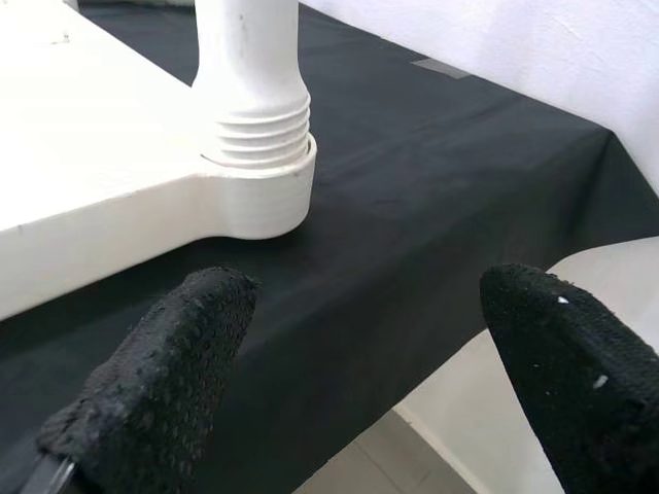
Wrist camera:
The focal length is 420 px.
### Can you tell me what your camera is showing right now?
Two black, rough-textured gripper fingers are in front of a dark-covered surface that holds a white plastic piece with an upright post at its corner, with a white wall behind.

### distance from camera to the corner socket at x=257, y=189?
17.5 cm

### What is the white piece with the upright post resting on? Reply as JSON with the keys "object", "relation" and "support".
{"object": "white piece with upright post", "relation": "on", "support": "dark-covered surface"}

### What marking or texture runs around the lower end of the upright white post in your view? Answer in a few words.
Raised horizontal ridges

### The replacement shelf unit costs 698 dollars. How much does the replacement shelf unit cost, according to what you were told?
The replacement shelf unit costs 698 dollars.

